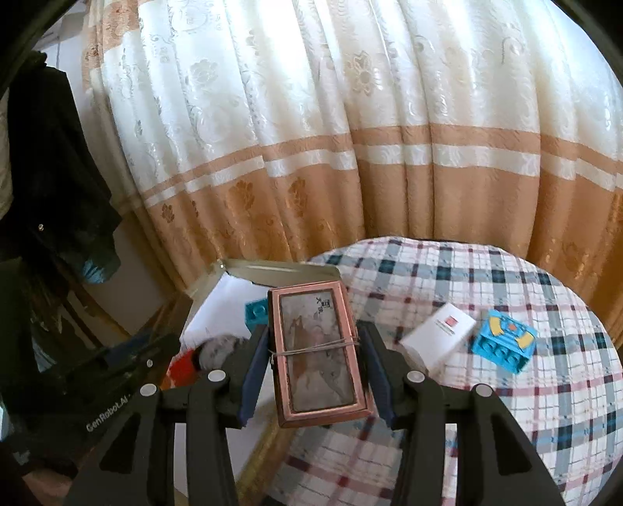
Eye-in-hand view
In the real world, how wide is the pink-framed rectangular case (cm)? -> Maybe 3.8 cm.
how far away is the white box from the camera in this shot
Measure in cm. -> The camera is 19.5 cm from the white box.
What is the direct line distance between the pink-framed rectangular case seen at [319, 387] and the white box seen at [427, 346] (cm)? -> Straight line: 14.5 cm.
